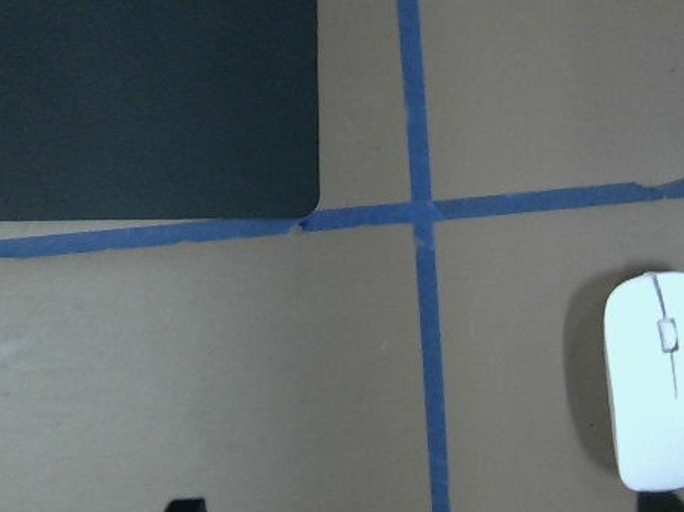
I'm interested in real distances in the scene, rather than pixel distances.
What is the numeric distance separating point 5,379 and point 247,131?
17.4cm

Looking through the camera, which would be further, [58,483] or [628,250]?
[58,483]

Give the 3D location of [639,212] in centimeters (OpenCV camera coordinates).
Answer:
(14.2, -2.1, 33.4)

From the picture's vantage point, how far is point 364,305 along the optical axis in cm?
34.5

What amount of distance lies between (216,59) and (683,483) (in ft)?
0.978

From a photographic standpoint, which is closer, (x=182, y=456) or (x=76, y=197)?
(x=76, y=197)

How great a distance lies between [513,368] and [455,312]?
4.1cm

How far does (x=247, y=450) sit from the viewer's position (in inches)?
14.21

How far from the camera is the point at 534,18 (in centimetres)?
31.8

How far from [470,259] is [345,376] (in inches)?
3.36

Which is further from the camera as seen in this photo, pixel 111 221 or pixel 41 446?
pixel 41 446

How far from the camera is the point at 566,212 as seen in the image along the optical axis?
13.16 inches

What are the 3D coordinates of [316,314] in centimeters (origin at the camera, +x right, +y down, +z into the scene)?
(-1.3, 2.9, 34.6)

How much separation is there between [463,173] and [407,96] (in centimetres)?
4.5

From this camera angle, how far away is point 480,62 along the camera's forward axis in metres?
0.322

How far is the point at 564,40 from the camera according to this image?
12.56 inches

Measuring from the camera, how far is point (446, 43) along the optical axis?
0.321 metres

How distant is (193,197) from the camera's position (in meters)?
0.336

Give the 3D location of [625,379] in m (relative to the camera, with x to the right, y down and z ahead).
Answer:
(0.132, 0.057, 0.324)

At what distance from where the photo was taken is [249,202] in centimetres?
33.6

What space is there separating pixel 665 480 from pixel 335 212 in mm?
204
